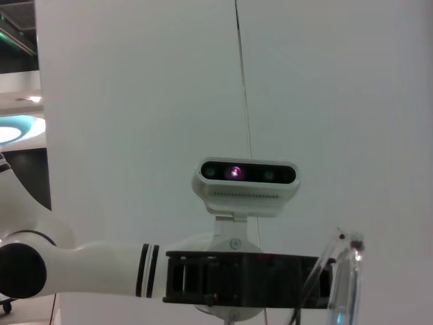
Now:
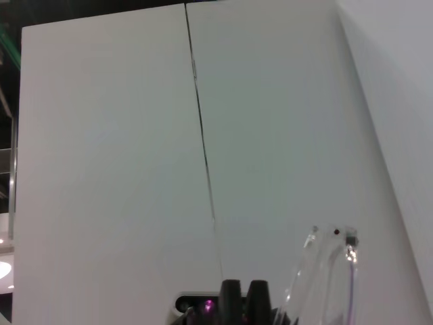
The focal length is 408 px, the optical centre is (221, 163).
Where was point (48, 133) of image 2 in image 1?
out of view
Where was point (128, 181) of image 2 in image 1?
[154, 46]
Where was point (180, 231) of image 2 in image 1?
[208, 103]
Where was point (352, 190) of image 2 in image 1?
[397, 63]
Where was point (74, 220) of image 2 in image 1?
[100, 86]
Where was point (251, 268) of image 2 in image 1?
[279, 142]
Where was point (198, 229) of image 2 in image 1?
[227, 101]
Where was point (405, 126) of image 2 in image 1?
out of view
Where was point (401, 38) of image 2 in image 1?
out of view
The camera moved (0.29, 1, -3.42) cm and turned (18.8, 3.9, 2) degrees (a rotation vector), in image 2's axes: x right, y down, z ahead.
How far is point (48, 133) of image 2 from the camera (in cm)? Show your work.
Same point in image 1: out of view, so can't triangulate
Depth by eye ≈ 87.8 cm
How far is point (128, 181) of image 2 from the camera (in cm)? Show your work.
Same point in image 1: (154, 46)
Lens distortion: small
With the camera's turn undone = (154, 46) rotated by (-18.8, -3.9, -2) degrees = (126, 185)
Shift in y = 185 − 181 = 4 px, too small to triangulate
Depth by eye ≈ 84.5 cm
